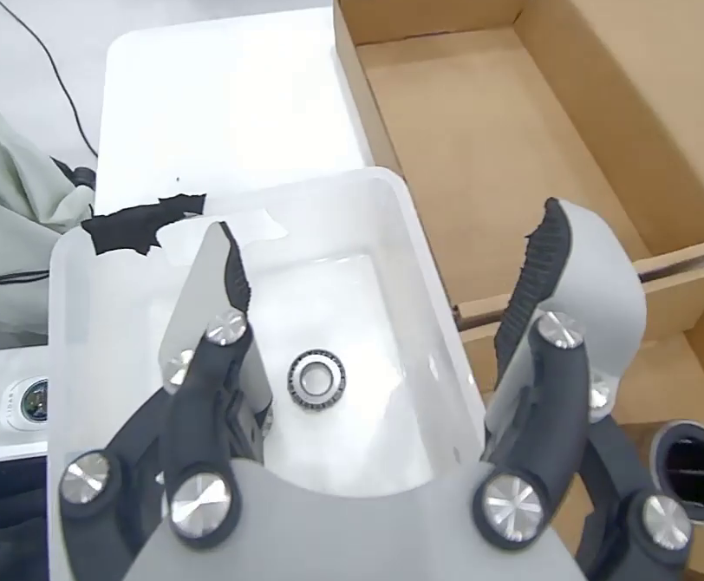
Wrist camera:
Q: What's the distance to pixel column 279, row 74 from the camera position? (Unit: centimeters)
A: Depth: 38.1 cm.
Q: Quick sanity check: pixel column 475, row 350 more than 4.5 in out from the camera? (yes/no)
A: Yes
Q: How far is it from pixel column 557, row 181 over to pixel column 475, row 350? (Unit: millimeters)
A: I'd say 192 mm.
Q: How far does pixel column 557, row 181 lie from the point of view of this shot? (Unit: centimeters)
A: Roughly 33.9 cm.
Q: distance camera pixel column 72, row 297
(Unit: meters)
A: 0.227 m or so.
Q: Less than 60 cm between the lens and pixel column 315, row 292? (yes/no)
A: Yes
